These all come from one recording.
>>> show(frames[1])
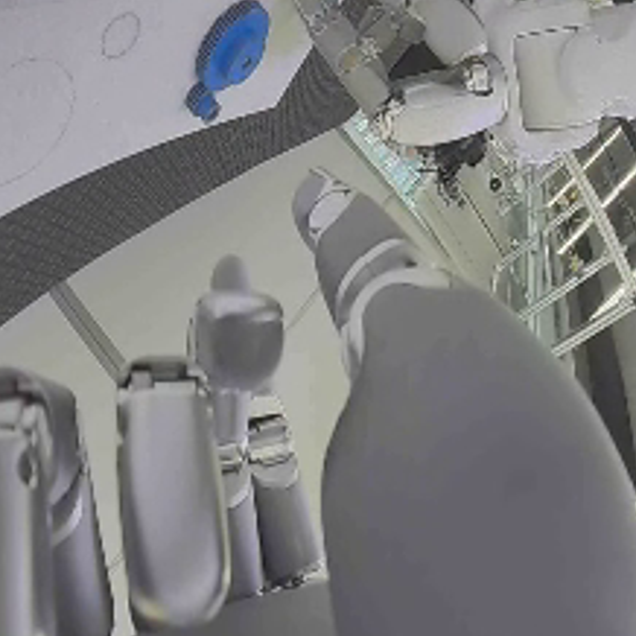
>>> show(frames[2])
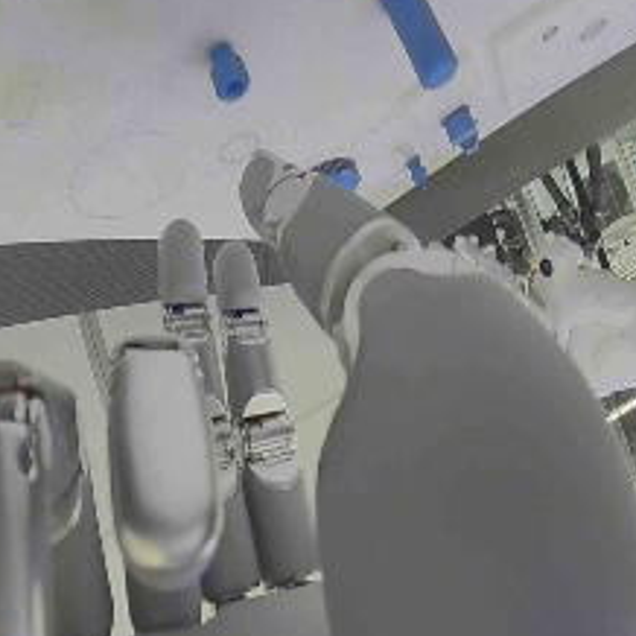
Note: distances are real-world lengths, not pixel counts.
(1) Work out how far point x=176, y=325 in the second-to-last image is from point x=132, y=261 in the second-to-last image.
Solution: 21.5 cm
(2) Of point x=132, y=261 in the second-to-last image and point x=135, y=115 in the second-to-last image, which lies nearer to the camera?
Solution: point x=135, y=115 in the second-to-last image
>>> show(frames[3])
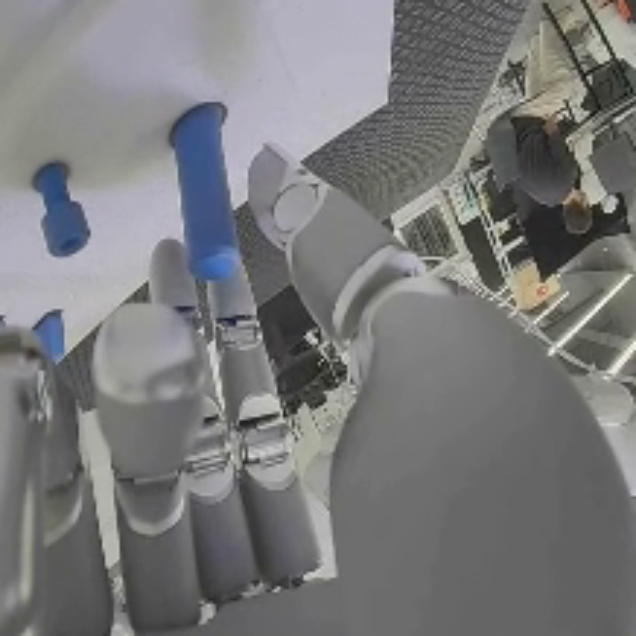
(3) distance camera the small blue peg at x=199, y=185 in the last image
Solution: 11.5 cm
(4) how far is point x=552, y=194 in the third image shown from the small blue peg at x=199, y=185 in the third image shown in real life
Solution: 182.6 cm
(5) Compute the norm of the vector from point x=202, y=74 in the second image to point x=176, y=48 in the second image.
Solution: 2.0 cm
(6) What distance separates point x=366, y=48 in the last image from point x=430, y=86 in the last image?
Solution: 10.2 cm
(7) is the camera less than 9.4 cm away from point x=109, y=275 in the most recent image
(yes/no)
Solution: no
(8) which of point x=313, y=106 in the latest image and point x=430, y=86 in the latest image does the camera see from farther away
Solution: point x=430, y=86 in the latest image
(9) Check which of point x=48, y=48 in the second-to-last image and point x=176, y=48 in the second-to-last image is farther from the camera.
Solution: point x=176, y=48 in the second-to-last image
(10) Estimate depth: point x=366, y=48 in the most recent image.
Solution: 15.7 cm
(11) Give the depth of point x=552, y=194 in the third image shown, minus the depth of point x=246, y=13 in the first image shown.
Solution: 129.4 cm
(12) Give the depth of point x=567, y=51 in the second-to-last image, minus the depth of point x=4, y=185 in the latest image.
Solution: 15.4 cm
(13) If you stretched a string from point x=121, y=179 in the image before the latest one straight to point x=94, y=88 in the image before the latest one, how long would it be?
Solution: 6.3 cm
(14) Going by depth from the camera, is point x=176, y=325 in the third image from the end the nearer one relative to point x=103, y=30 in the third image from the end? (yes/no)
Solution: no
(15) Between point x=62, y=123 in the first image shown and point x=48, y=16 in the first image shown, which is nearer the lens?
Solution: point x=48, y=16 in the first image shown
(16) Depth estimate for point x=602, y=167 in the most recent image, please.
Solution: 186.6 cm
